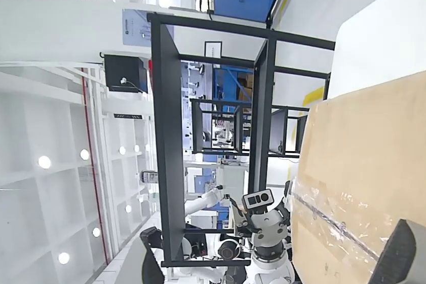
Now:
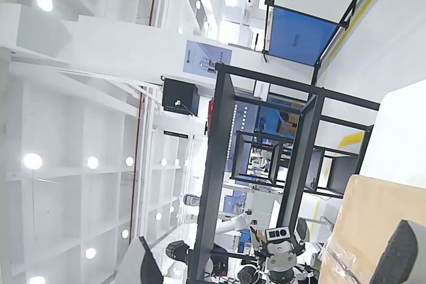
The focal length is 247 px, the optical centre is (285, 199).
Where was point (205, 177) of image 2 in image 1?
[159, 151]
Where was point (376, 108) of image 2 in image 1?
[332, 47]
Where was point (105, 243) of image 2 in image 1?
[76, 245]
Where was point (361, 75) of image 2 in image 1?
[317, 26]
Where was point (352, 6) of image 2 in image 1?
out of view
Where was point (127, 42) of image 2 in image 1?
[55, 21]
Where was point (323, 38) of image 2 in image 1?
out of view
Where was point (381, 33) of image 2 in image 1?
out of view
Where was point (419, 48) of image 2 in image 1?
out of view
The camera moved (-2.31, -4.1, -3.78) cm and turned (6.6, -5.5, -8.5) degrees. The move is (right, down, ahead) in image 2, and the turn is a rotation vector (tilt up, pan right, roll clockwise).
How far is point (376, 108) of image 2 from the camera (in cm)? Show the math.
Same point in image 1: (332, 47)
Lens distortion: small
Without the rotation = (332, 47) rotated by (-6.6, 5.5, 8.5) degrees = (373, 90)
Shift in y = 90 − 108 = -18 px
Pixels from centre = 90 − 199 = -109 px
Depth = (focal length × move down − pixels from centre × move ahead) ÷ shift = (247 × (-4.1) − (-109) × (-3.78)) ÷ (-18) = (-1012.7 − 412.02) ÷ (-18) = -1424.72 ÷ (-18) = 79.2 cm
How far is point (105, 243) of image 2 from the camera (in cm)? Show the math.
Same point in image 1: (76, 245)
Lens distortion: too large to triangulate
Depth by eye ≈ 472.2 cm
